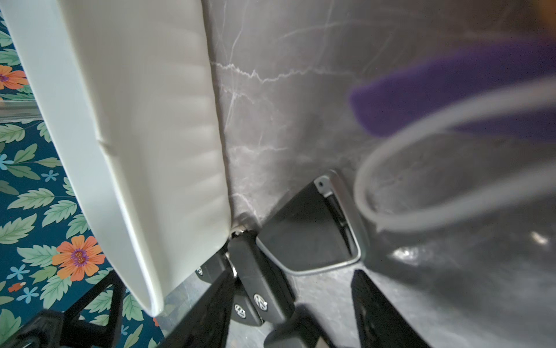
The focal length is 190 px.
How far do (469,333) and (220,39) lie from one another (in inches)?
6.94

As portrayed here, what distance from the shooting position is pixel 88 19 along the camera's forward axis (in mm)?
73

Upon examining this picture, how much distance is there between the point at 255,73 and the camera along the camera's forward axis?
0.105m

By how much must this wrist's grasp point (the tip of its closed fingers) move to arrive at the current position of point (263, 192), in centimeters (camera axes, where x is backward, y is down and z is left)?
(-3.3, -3.7, 1.5)

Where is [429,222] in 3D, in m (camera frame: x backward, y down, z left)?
(-0.077, 0.019, -0.056)

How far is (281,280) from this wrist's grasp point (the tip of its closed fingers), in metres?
0.045

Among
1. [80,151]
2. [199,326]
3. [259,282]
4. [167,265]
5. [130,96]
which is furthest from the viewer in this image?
[80,151]

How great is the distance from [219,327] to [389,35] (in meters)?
0.123

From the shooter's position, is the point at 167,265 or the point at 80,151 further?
the point at 80,151

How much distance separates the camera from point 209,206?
0.132 metres

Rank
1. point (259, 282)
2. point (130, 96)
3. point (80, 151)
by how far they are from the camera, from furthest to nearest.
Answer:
1. point (80, 151)
2. point (259, 282)
3. point (130, 96)

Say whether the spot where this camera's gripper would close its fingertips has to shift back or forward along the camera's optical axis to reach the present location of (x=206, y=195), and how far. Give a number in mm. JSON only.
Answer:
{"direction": "forward", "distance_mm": 35}

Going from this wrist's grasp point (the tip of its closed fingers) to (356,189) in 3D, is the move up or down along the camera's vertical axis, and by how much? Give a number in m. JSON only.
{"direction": "up", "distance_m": 0.042}

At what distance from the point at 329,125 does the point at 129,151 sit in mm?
92

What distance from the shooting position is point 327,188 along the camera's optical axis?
8.9cm

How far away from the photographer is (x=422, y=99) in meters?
0.067

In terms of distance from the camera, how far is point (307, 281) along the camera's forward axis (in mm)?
127

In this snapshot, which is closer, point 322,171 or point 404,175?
point 404,175

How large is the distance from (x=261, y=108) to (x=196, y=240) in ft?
0.288

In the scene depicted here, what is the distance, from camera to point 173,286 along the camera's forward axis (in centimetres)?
11.9

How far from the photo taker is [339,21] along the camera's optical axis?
0.076 metres

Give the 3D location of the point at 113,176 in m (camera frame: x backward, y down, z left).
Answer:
(-0.085, 0.003, 0.075)

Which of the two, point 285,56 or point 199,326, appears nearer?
point 199,326

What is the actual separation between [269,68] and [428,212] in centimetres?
9.3

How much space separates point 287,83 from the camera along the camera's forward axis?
0.314 feet

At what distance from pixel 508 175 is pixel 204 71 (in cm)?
14.5

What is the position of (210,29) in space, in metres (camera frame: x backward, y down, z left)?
(-0.115, -0.077, 0.044)
